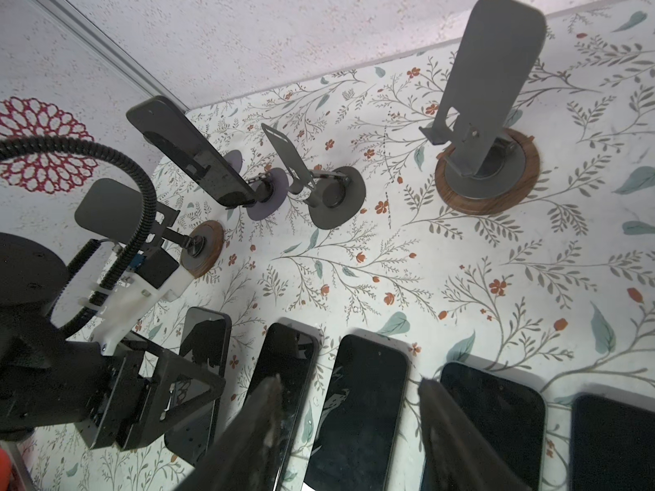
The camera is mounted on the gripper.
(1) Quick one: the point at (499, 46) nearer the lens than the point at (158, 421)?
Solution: Yes.
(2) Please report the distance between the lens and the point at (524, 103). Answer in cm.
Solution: Relative to the camera, the point at (524, 103) sits at a depth of 26.5 cm.
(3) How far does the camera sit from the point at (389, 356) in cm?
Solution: From the lens, the point at (389, 356) is about 24.3 cm away.
